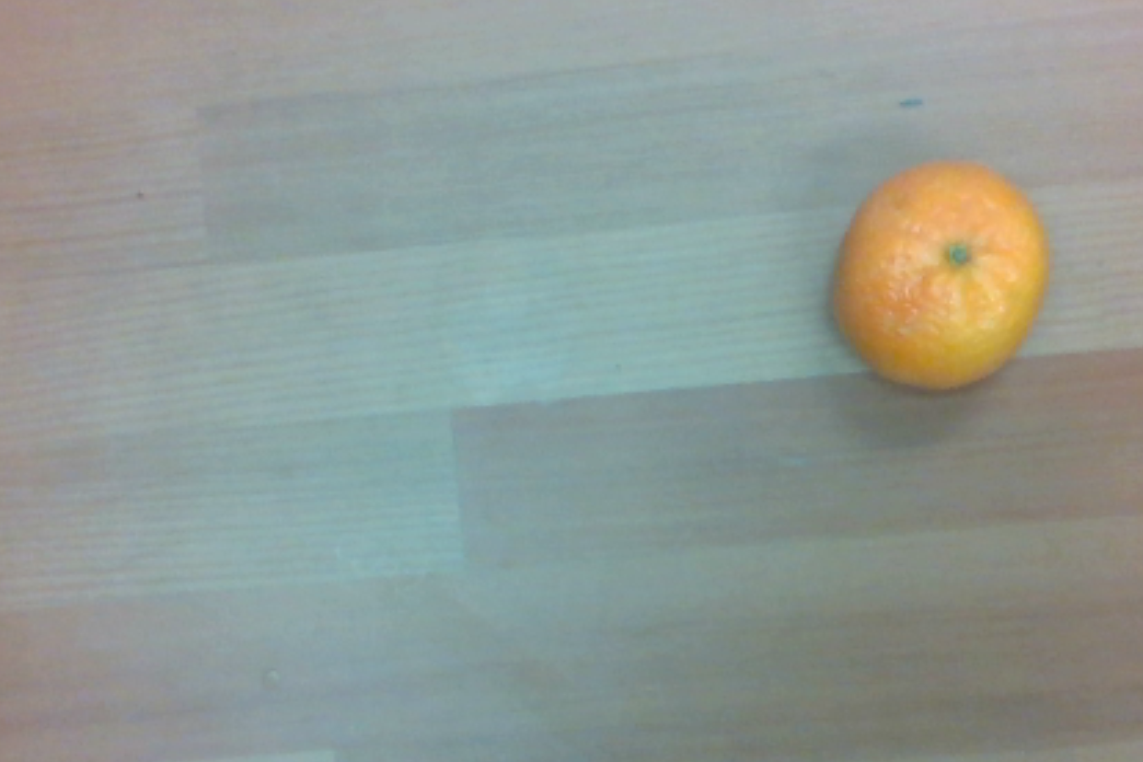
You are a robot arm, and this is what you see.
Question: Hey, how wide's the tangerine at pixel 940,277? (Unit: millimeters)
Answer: 50 mm

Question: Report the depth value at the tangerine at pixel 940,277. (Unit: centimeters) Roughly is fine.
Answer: 39 cm

